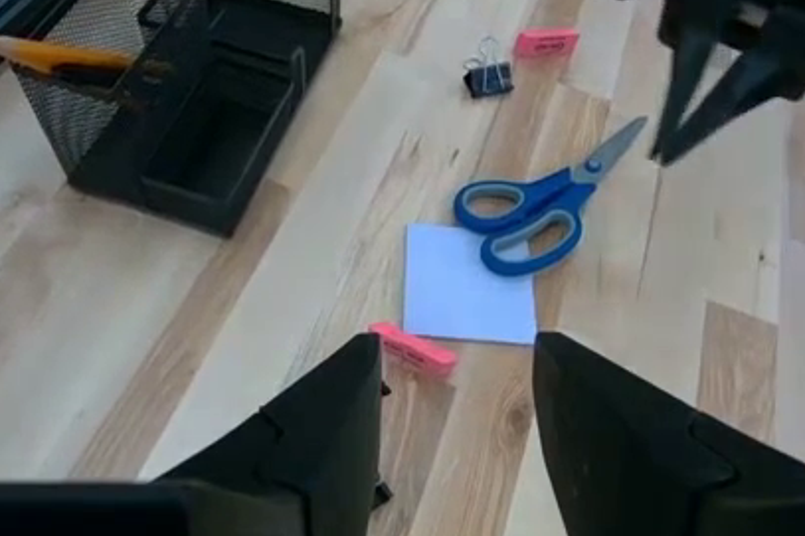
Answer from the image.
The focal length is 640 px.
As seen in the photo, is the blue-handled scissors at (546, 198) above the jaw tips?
yes
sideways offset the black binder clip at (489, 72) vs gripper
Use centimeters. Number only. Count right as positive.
+5.1
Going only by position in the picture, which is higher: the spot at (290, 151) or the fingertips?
the spot at (290, 151)
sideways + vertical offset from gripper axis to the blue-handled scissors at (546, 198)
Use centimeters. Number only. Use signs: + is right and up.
+8.1, -5.2
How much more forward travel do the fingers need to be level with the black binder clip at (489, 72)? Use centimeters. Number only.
38.6
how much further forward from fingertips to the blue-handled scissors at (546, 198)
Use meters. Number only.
0.303
